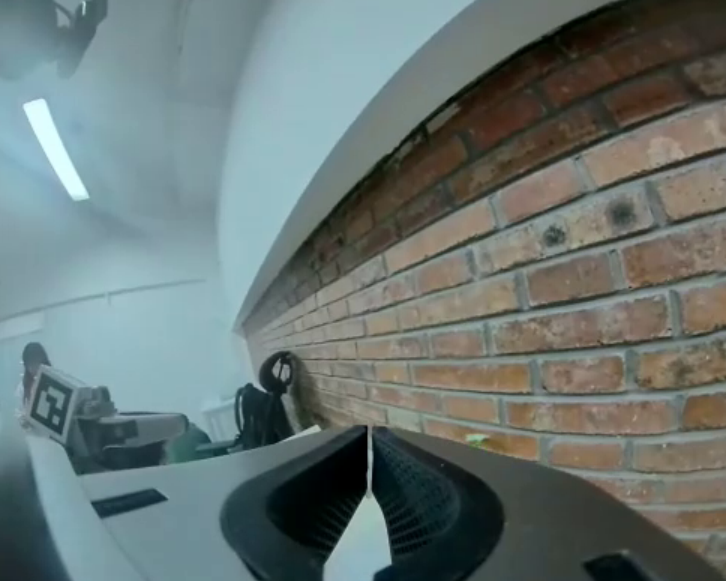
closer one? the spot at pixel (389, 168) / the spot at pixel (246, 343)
the spot at pixel (389, 168)
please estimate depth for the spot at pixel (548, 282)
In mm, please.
approx. 237 millimetres
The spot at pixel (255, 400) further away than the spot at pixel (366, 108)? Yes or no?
yes
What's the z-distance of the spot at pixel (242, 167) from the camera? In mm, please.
approx. 981 millimetres
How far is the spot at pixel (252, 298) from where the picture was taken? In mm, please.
approx. 1259 millimetres
